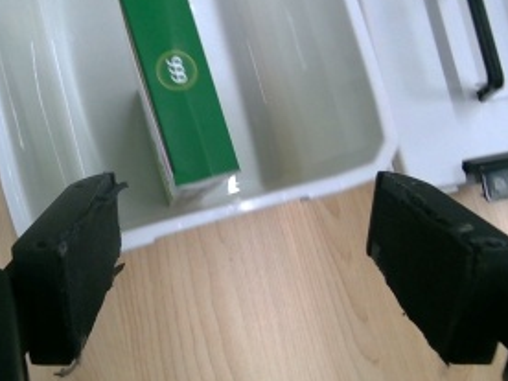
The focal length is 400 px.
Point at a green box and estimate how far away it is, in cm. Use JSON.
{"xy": [188, 126], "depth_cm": 15.7}
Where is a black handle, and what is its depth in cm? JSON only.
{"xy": [490, 59], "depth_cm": 28.0}
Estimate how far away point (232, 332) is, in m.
0.293
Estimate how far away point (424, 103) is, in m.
0.308
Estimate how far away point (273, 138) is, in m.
0.312
